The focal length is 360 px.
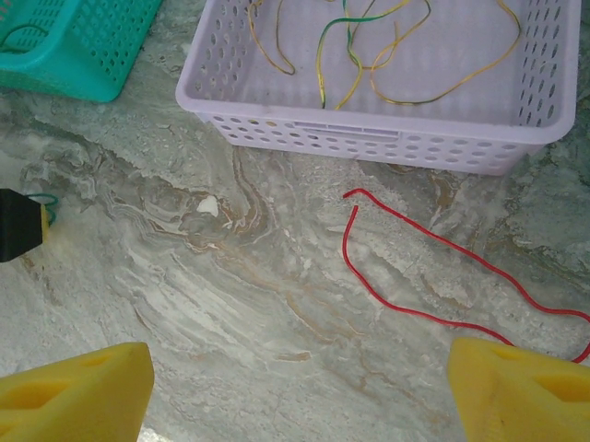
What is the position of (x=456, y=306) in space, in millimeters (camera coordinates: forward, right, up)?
(258, 116, -61)

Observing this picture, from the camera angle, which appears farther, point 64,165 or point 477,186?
point 64,165

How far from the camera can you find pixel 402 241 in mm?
279

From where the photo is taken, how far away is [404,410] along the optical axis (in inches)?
9.69

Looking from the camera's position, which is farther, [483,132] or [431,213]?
[431,213]

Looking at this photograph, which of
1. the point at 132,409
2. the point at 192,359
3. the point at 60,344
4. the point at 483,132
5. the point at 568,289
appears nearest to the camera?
the point at 132,409

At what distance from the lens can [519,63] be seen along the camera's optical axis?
292mm

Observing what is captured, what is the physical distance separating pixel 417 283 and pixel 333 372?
90mm

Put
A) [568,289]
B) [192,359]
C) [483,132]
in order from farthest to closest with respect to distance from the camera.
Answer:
[192,359], [568,289], [483,132]

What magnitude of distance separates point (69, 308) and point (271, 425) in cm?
20.8

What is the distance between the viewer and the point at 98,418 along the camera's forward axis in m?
0.071

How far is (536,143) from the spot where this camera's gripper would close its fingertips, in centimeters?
18.7

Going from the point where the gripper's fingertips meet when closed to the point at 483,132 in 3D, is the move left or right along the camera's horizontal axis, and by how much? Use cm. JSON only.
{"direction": "right", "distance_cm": 10.7}

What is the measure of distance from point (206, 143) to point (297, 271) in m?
0.153

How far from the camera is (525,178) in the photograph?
27.3 cm

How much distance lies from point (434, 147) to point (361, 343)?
149 millimetres

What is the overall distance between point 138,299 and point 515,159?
0.314 meters

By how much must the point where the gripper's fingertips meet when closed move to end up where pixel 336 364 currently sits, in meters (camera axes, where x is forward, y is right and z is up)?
(0.170, 0.029, -0.069)

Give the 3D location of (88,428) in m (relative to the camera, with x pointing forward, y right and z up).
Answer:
(0.068, -0.040, -0.040)

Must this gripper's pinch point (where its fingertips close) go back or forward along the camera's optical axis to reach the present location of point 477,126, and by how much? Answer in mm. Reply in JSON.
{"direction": "forward", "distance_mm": 114}

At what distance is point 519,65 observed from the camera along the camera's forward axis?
29.0 centimetres

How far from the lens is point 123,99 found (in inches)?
14.93

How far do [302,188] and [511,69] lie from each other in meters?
0.199

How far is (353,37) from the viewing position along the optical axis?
1.109 ft

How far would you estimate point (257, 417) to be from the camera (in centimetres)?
26.4

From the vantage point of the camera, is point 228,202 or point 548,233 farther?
point 228,202

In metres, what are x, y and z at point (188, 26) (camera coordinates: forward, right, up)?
(0.391, -0.118, 0.214)
